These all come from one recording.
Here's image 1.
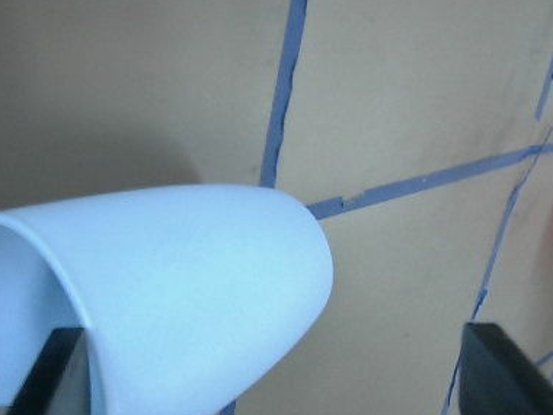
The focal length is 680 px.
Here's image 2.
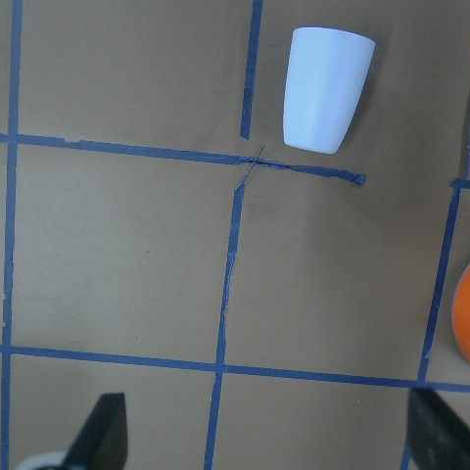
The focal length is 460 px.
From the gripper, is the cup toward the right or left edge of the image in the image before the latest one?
left
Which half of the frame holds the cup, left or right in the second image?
right
